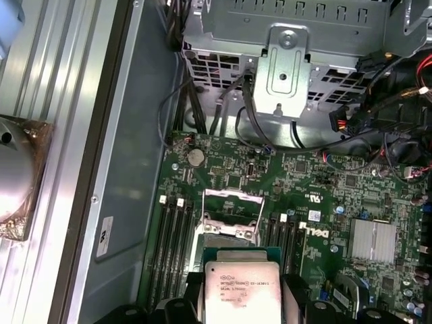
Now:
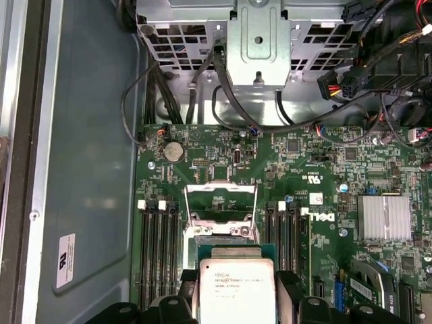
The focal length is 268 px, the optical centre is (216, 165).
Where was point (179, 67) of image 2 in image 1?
[210, 84]
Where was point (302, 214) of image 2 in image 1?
[300, 227]
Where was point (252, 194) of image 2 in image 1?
[259, 204]
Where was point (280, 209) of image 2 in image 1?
[281, 220]
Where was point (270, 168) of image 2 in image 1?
[277, 183]
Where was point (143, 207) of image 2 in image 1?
[164, 202]
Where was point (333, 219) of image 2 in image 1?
[326, 236]
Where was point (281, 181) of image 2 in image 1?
[285, 196]
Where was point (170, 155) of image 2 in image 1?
[192, 160]
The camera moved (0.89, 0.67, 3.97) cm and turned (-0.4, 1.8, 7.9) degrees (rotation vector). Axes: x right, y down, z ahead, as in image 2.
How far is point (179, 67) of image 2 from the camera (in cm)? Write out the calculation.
In image 1: (210, 84)
Lens distortion: small
Without the rotation = (210, 84) rotated by (0.4, -1.8, -7.9) degrees = (190, 84)
Parallax in y = 84 − 67 = 17 px
Pixels from centre = 84 − 165 = -81 px
Depth = (focal length × move down − pixels from centre × move ahead) / parallax = (268 × 0.67 − (-81) × 3.97) / 17 = (179.56 − (-321.57)) / 17 = 501.13 / 17 = 29.5 cm
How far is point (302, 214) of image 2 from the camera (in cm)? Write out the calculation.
In image 1: (300, 227)
Lens distortion: small
Without the rotation = (300, 227) rotated by (0.4, -1.8, -7.9) degrees = (298, 213)
Parallax in x = 298 − 302 = -4 px, too small to triangulate
Depth ≈ 25.0 cm
